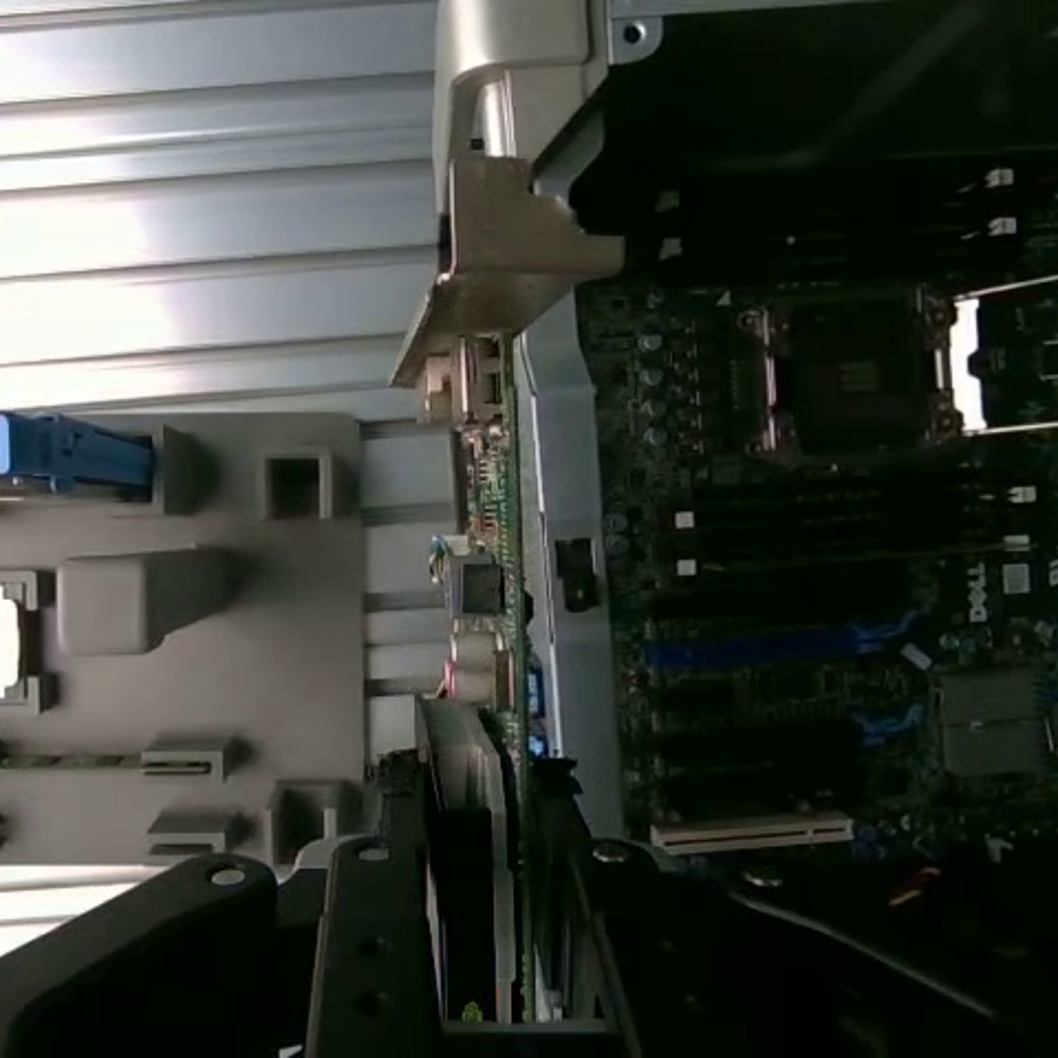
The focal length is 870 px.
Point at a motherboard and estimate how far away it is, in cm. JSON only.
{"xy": [873, 589], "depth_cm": 38.4}
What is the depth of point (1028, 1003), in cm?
7.6
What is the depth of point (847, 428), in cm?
38.0
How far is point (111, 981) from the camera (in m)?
0.083
